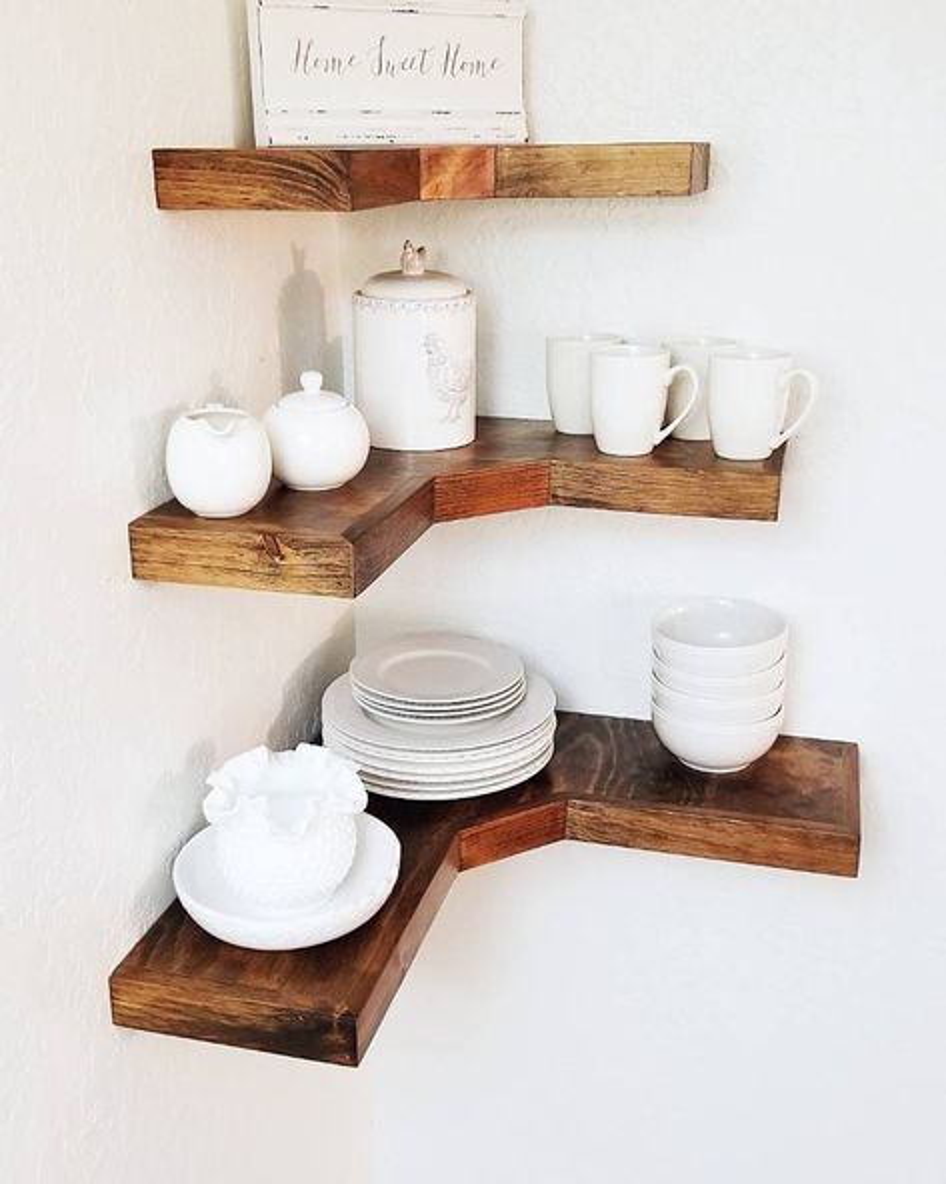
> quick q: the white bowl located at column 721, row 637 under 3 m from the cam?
yep
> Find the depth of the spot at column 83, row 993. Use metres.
The distance from the camera to the spot at column 83, row 993 is 2.0 m.
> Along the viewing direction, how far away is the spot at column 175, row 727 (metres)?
The picture puts the spot at column 175, row 727 at a depth of 2.1 m.
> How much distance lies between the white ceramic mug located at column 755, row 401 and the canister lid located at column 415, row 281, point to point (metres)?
The direct distance between the white ceramic mug located at column 755, row 401 and the canister lid located at column 415, row 281 works out to 0.4 m.
